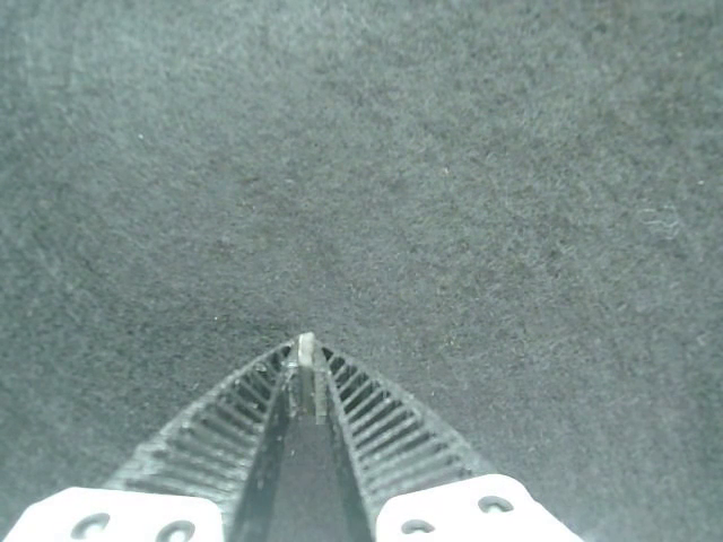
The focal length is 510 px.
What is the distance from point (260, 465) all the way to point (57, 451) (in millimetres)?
73

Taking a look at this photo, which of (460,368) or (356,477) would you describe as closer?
(356,477)

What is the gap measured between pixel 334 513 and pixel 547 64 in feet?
0.42

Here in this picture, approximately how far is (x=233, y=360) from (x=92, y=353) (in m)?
0.04

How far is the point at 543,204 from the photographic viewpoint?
0.442 feet

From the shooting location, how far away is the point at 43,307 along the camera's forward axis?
13.3 cm

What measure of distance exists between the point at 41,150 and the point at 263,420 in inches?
3.74

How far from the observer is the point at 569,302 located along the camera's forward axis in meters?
0.13

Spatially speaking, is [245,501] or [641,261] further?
[641,261]

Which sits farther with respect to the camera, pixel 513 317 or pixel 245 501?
pixel 513 317

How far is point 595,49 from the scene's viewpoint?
0.446 ft

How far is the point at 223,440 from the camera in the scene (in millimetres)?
89

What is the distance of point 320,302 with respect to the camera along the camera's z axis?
0.438ft

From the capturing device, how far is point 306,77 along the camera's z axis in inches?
5.33

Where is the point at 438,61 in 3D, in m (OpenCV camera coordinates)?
(0.023, -0.053, 0.136)

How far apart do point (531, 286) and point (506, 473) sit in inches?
1.92

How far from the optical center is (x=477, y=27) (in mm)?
136

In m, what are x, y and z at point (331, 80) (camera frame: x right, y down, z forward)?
(-0.005, -0.048, 0.135)

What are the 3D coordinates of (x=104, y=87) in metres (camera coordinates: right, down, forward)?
(-0.065, -0.046, 0.135)

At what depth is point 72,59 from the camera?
13.5 cm

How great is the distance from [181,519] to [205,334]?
2.74 inches
